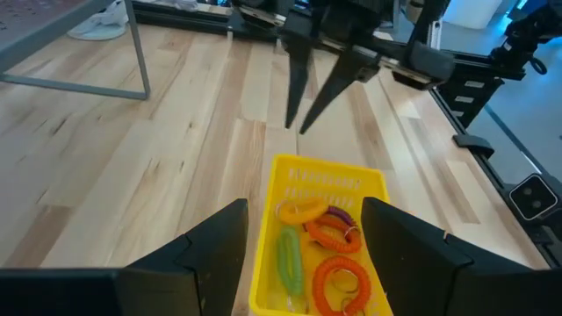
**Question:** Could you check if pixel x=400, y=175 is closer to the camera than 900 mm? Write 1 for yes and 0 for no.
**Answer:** 1

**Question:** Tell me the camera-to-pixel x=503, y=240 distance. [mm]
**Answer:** 320

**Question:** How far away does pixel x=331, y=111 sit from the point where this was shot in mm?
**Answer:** 461

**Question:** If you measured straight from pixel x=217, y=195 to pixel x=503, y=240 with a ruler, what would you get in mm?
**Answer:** 327

